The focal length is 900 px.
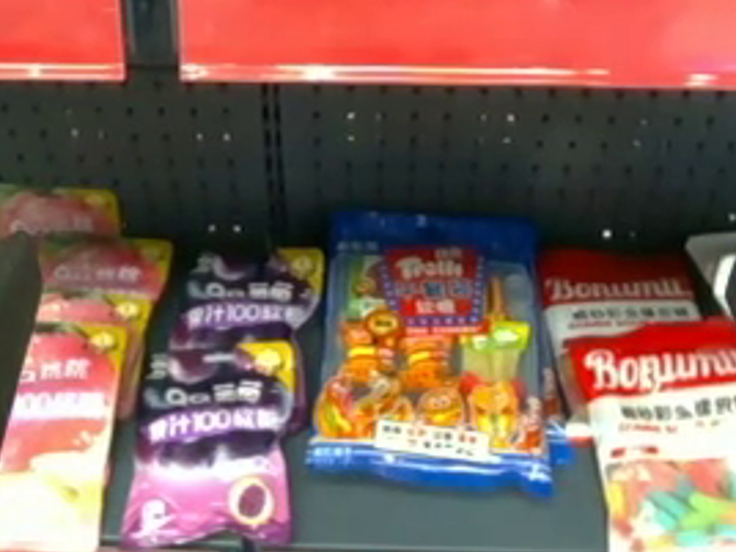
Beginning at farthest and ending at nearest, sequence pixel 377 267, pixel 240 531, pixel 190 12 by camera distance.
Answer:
pixel 377 267 → pixel 240 531 → pixel 190 12

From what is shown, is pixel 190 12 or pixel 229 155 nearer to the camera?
pixel 190 12

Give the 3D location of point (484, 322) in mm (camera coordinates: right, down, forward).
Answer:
(83, 35, 660)

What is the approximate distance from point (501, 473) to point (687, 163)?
0.300 metres

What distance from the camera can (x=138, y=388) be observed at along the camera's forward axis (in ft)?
2.110

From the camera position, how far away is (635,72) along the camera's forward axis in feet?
0.928

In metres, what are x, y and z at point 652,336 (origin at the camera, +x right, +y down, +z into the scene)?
(0.200, 0.044, 0.650)

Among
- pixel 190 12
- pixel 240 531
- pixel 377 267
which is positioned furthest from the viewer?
pixel 377 267

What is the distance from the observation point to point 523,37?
0.279 meters

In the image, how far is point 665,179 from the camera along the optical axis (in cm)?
72.7

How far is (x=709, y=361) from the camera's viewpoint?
628 millimetres

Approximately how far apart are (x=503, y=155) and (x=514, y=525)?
0.284m

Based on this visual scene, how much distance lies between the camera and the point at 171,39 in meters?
0.282

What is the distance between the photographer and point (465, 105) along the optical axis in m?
0.680

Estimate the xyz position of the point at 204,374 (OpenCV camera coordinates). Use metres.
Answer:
(-0.120, 0.073, 0.649)

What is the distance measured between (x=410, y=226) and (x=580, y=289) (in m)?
0.142

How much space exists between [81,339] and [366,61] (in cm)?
42.4

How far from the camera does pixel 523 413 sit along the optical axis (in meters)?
0.616

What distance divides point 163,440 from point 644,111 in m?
0.423

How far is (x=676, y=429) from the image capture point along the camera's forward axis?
1.988ft

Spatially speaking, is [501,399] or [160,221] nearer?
[501,399]

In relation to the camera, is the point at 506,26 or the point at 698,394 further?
the point at 698,394

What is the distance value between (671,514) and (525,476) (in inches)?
3.81
